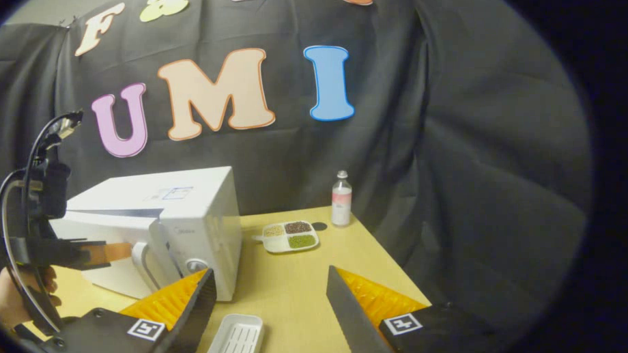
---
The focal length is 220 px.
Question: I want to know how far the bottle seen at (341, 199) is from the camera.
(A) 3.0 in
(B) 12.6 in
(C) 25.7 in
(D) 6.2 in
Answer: (C) 25.7 in

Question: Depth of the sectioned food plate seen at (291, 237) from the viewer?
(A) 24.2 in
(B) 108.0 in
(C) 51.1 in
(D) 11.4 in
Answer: (A) 24.2 in

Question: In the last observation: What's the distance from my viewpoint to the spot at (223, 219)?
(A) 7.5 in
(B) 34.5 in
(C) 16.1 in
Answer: (C) 16.1 in

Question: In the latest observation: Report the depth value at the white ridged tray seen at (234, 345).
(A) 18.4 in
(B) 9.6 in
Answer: (B) 9.6 in

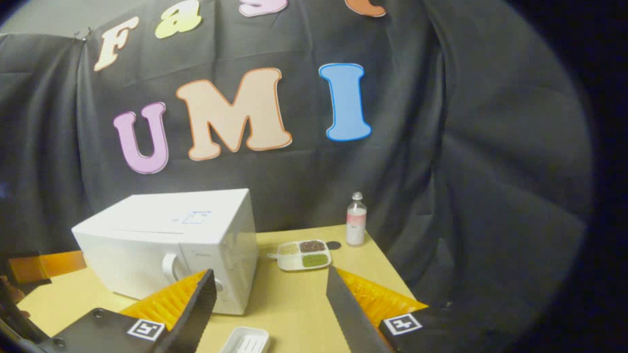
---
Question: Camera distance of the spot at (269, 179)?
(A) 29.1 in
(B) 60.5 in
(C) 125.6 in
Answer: (A) 29.1 in

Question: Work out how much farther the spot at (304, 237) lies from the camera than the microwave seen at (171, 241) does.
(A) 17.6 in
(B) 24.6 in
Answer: (A) 17.6 in

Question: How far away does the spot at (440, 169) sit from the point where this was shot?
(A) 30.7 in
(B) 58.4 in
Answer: (A) 30.7 in

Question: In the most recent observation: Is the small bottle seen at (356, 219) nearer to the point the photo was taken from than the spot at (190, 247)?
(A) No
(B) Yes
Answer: (A) No

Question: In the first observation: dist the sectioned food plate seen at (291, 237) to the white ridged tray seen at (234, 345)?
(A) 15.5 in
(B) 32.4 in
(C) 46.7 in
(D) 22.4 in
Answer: (A) 15.5 in

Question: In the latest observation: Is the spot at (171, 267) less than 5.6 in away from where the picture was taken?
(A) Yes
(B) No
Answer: (B) No

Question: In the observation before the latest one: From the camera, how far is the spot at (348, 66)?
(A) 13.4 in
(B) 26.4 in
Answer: (B) 26.4 in

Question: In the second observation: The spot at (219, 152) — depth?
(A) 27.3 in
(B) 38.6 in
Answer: (A) 27.3 in

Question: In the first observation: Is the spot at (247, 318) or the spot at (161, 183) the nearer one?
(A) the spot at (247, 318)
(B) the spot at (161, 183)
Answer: (A) the spot at (247, 318)

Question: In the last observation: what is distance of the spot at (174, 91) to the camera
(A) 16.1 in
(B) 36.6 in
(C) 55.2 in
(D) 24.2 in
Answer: (D) 24.2 in

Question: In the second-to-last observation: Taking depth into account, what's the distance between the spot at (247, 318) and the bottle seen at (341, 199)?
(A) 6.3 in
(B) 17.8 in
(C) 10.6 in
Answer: (B) 17.8 in

